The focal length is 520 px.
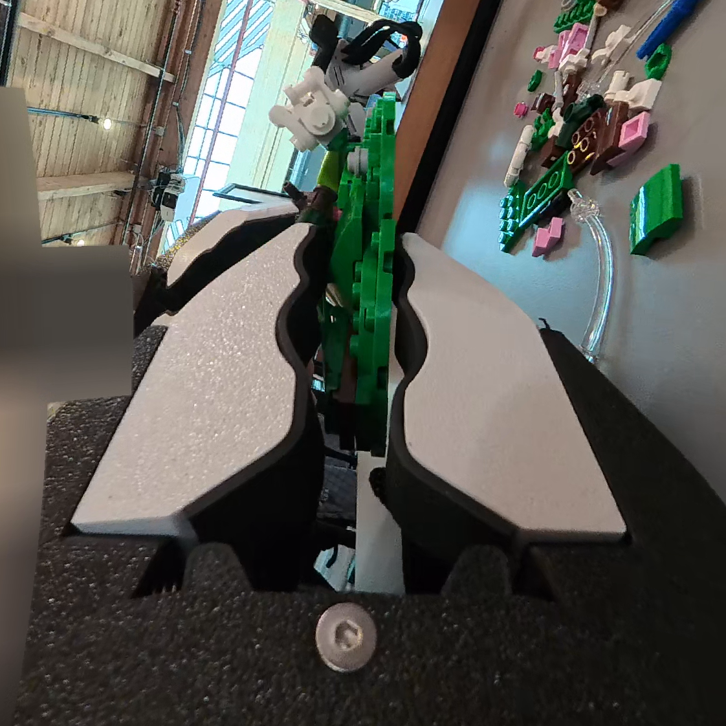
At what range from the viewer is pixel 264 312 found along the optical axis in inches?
3.75

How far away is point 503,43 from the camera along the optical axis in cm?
35.2

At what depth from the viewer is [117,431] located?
0.249 ft

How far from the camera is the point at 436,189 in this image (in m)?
0.46

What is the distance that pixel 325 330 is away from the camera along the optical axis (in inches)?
4.89

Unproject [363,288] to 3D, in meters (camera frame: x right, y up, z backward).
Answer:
(0.000, 0.018, -0.114)

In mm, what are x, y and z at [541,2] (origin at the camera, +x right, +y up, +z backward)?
(108, 219, -282)

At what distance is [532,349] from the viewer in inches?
3.57

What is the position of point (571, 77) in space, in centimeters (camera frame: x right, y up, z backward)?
(8.4, 11.7, -19.4)

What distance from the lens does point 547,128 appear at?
206mm

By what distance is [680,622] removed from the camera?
0.06 meters

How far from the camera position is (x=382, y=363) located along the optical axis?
0.379 feet
